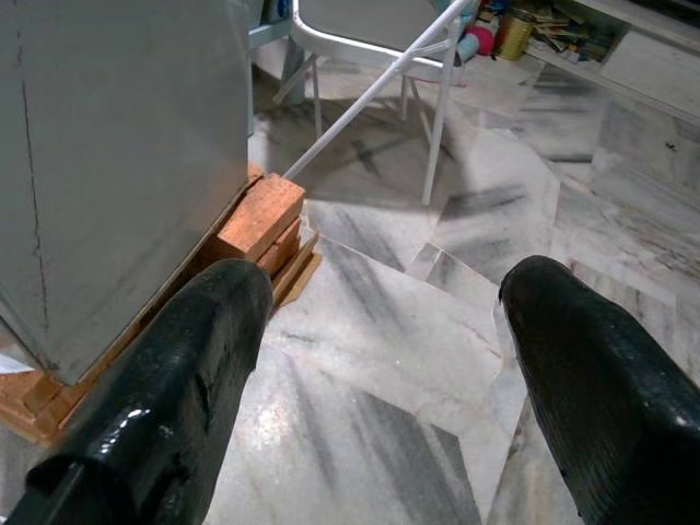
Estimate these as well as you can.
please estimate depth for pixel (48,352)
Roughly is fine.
49 cm.
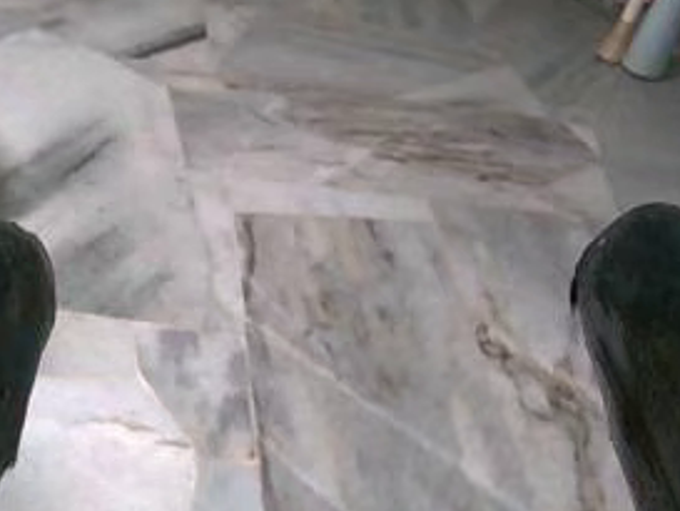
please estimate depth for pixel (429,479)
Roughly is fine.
115 cm.
